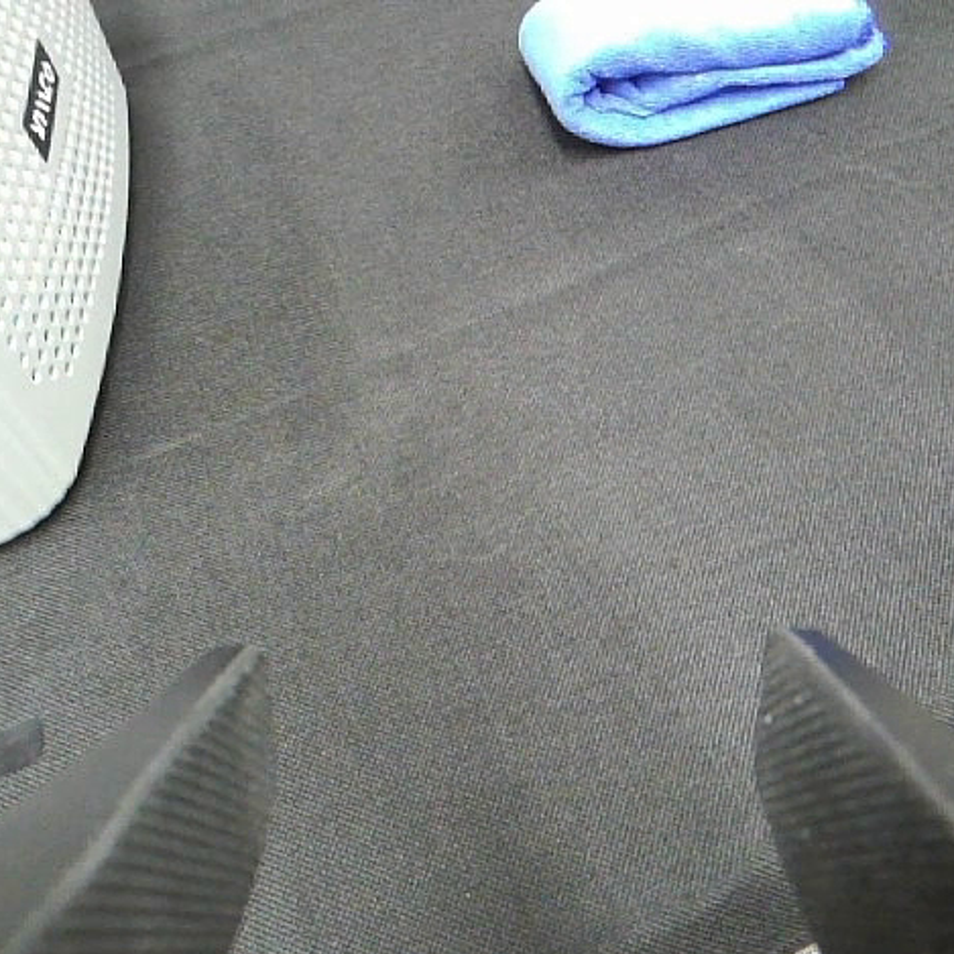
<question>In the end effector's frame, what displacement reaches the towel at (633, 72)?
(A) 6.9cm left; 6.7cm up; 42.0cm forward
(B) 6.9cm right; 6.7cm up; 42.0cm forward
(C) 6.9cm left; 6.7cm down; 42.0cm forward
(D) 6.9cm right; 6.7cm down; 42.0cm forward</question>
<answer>B</answer>
